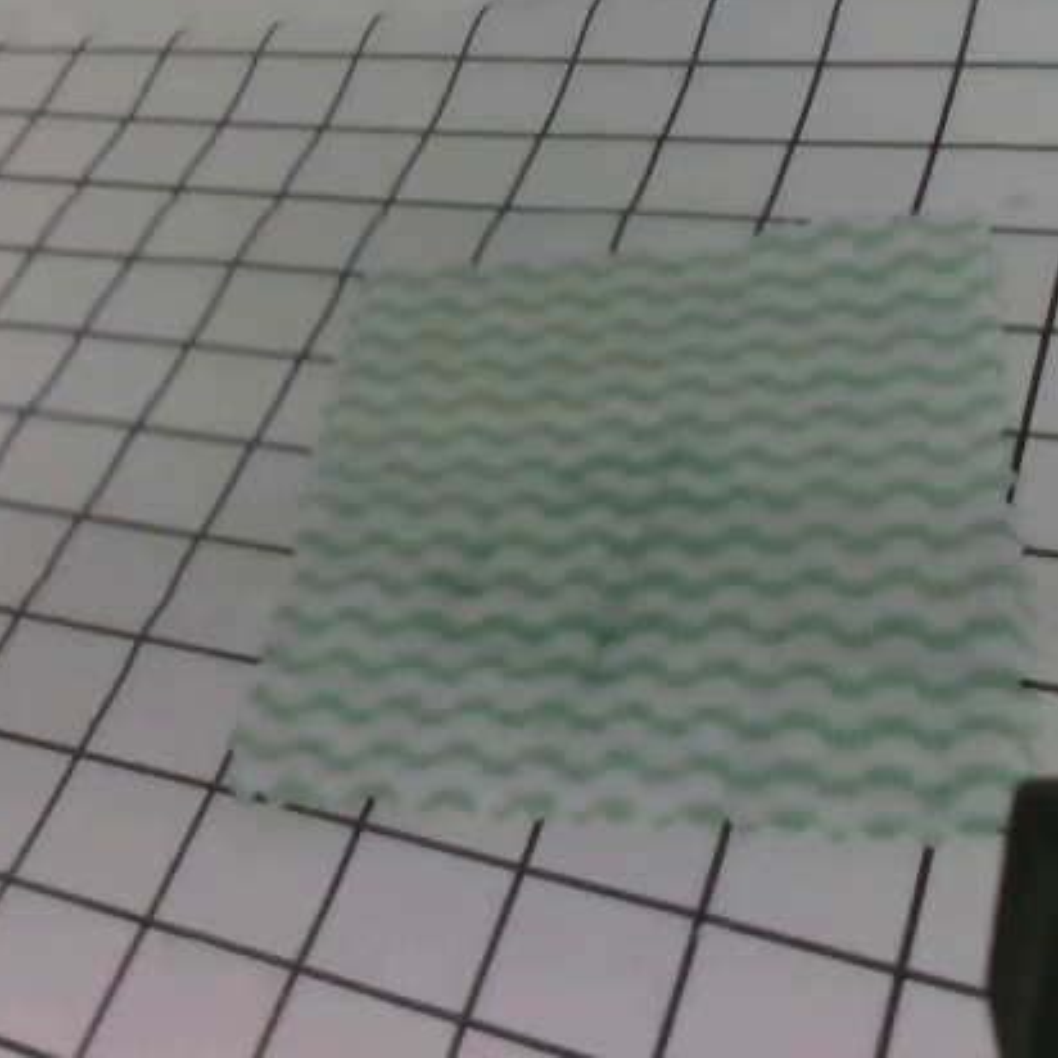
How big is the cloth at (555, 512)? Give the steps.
Real size ≈ 21.2 cm
Endpoints: (304, 500), (1012, 534)
Size in the image = sqrt((1012 - 304)^2 + (534 - 500)^2) = 709 px
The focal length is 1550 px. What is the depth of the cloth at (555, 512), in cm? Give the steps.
Distance from the camera = focal length * real size / size in the image = 1550 * 21.2 / 709 = 46.3 cm
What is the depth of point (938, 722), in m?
0.396
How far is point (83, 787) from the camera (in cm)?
44.9
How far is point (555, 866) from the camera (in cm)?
40.0
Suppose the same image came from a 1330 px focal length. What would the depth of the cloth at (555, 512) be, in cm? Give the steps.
Distance from the camera = focal length * real size / size in the image = 1330 * 21.2 / 709 = 39.8 cm
